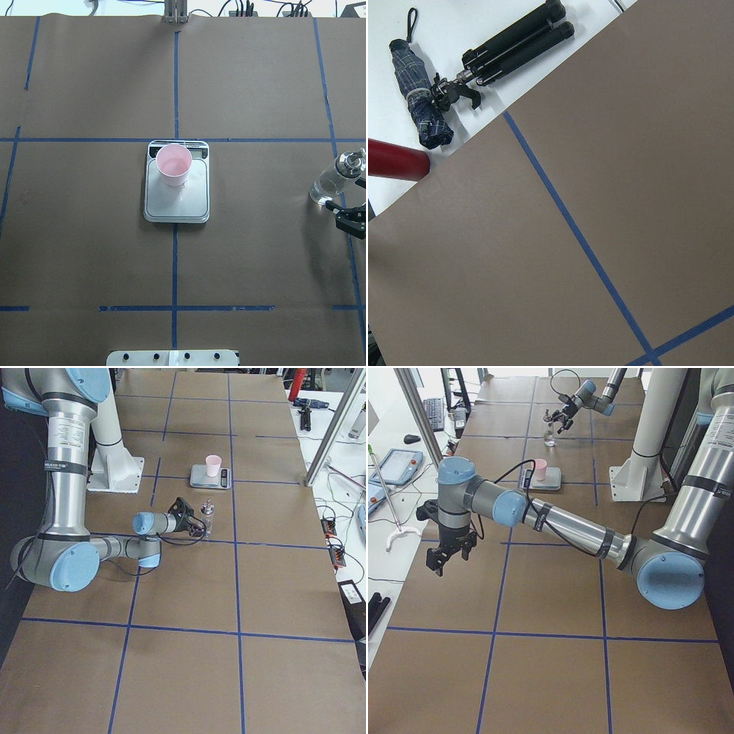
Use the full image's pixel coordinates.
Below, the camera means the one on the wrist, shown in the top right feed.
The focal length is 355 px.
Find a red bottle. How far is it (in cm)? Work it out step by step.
Pixel: (372, 156)
Opposite edges: (378, 176), (383, 141)
Size in the image = √((383 − 378)² + (176 − 141)²) = 35 px
Physical size ≈ 6.1 cm
Depth = focal length × physical size ÷ size in the image = 355 × 6.1 ÷ 35 = 61.9 cm
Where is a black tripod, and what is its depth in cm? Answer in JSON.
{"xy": [517, 41], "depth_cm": 61.9}
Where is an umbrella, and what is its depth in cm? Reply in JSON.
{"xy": [421, 106], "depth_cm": 66.4}
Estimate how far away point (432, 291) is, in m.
0.565
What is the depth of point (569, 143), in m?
0.507
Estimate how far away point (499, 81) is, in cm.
66.7
